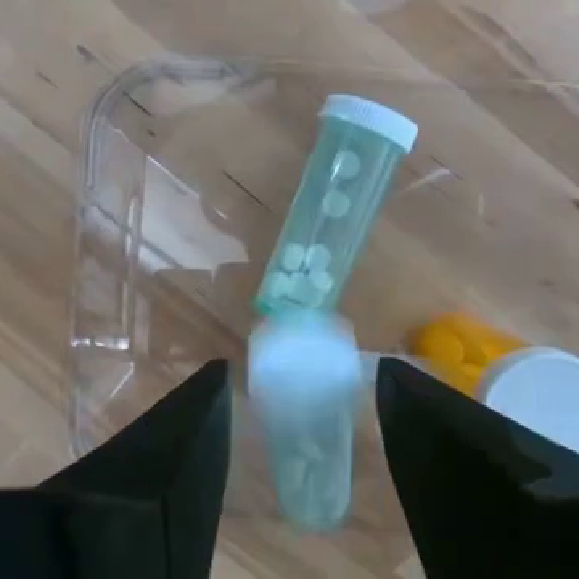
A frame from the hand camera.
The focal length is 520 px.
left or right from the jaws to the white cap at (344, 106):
Right
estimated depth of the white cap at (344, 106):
5.2 inches
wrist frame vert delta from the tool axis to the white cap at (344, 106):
Up: 2.1 inches
